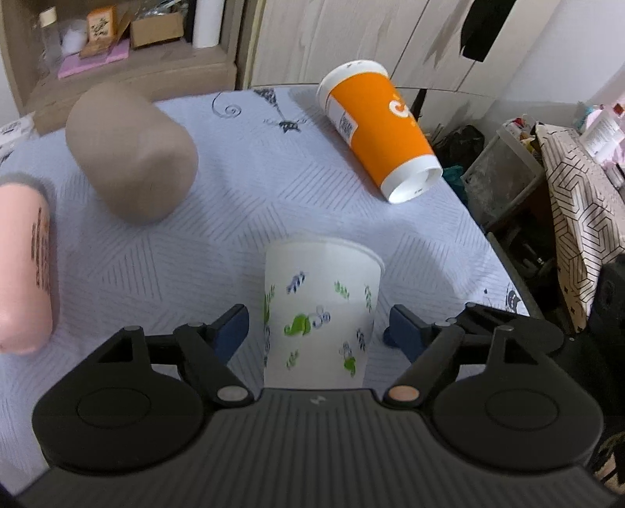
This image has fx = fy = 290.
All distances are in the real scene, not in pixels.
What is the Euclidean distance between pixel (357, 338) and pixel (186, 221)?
In the real scene, pixel (357, 338) and pixel (186, 221) are separated by 15.1 centimeters, point to point.

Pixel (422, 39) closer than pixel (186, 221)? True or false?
false

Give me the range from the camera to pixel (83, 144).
The range from the camera to pixel (83, 144) is 14.5 centimeters.

